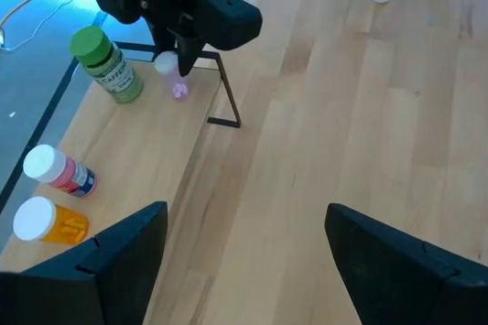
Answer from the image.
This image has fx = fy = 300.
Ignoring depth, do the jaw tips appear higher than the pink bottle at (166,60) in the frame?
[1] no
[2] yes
[1]

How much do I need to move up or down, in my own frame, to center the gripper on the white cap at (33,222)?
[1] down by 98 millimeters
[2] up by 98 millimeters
[1]

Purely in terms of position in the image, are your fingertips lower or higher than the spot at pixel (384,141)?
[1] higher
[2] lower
[2]

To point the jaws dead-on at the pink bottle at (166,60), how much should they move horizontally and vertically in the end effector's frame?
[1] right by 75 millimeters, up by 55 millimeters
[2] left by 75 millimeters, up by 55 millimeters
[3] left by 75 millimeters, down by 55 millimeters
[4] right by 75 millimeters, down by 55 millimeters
[2]

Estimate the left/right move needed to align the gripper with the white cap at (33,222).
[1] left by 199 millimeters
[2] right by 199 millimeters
[1]

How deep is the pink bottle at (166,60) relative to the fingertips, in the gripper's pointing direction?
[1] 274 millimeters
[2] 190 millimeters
[1]

